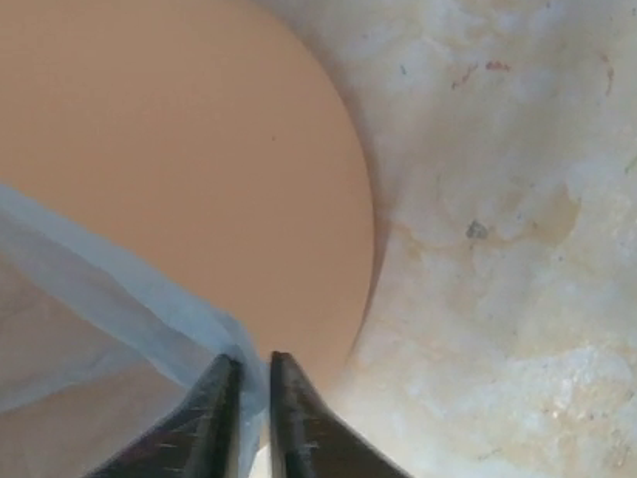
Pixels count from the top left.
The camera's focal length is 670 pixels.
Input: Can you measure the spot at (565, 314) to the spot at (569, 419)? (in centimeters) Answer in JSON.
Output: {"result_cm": 3.6}
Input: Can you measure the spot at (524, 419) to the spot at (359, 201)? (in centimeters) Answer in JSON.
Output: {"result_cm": 9.8}
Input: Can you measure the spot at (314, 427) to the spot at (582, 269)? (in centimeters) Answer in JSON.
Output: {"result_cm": 15.4}
